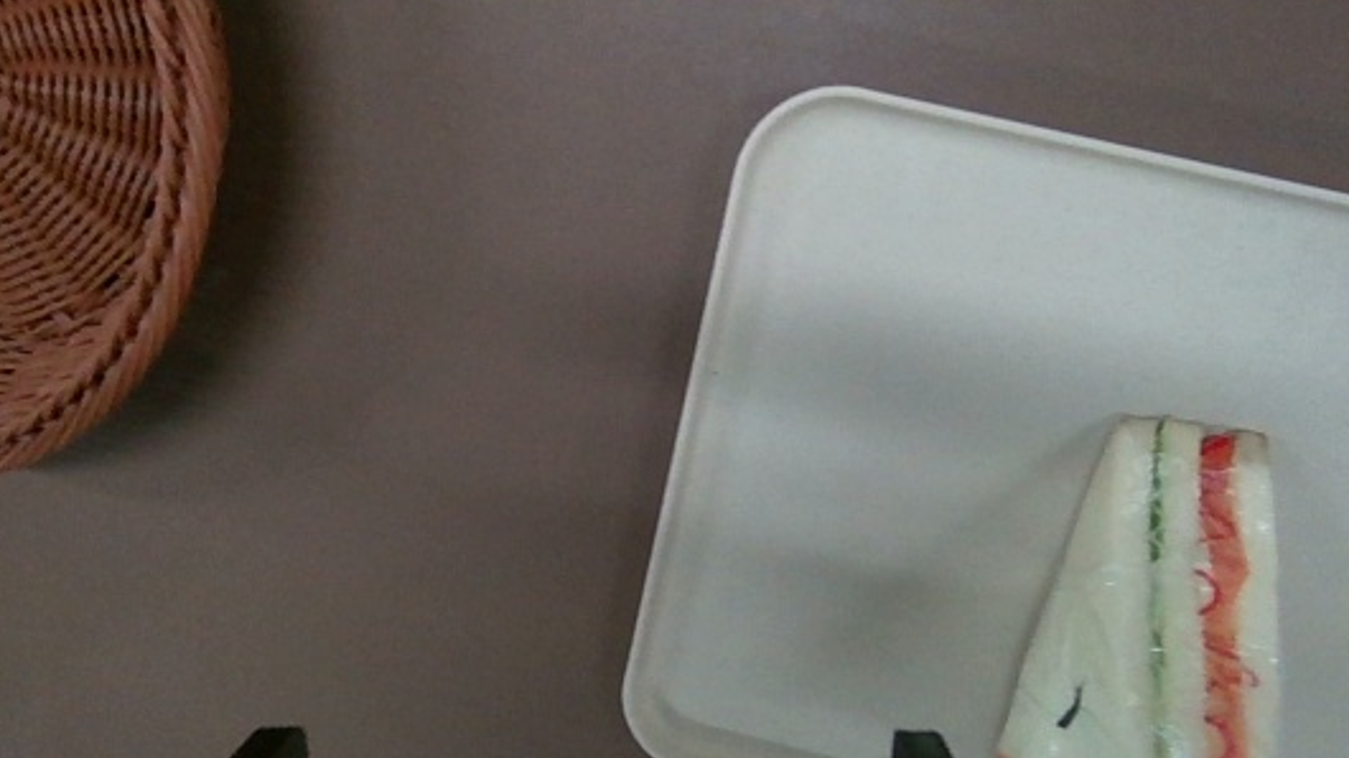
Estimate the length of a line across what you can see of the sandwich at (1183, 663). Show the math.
Actual size: about 8.4 cm
Edges: (1020, 665), (1275, 662)
Size in the image = sqrt((1275 - 1020)^2 + (665 - 662)^2) = 255 px
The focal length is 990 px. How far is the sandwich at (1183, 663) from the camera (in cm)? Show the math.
Depth = focal length * actual size / size in the image = 990 * 8.4 / 255 = 32.6 cm
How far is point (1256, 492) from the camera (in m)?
0.317
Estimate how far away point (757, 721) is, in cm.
39.3
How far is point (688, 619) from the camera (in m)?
0.385
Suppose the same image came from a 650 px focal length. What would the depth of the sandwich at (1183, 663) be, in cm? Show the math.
Depth = focal length * actual size / size in the image = 650 * 8.4 / 255 = 21.4 cm
